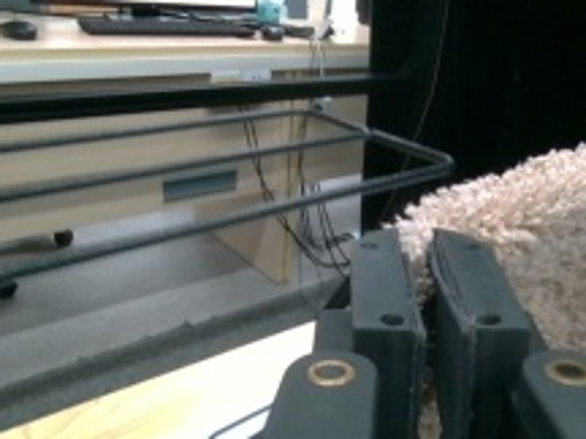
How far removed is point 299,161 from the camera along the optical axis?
5.512 ft

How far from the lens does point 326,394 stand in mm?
66

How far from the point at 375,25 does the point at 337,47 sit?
0.26 meters

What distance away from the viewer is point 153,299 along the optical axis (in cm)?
176.5

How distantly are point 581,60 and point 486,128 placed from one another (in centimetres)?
30.4

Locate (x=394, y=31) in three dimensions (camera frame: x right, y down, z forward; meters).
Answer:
(0.245, -0.445, 1.397)

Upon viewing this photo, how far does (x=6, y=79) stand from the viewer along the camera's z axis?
122.2 cm

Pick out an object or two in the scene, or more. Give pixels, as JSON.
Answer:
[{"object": "wire rack", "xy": [120, 193]}]

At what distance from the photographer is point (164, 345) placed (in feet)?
5.15

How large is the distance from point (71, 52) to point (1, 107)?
1.218ft

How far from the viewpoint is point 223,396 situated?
52.3 centimetres

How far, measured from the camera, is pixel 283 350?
586 millimetres

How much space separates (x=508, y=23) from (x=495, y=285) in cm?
147.7

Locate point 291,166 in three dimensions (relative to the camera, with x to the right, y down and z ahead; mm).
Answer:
(2, -151, 1720)

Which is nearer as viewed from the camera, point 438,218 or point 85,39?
point 438,218

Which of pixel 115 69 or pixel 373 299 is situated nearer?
pixel 373 299

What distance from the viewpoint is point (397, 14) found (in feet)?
4.53

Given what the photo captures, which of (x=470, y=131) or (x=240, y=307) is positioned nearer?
(x=470, y=131)
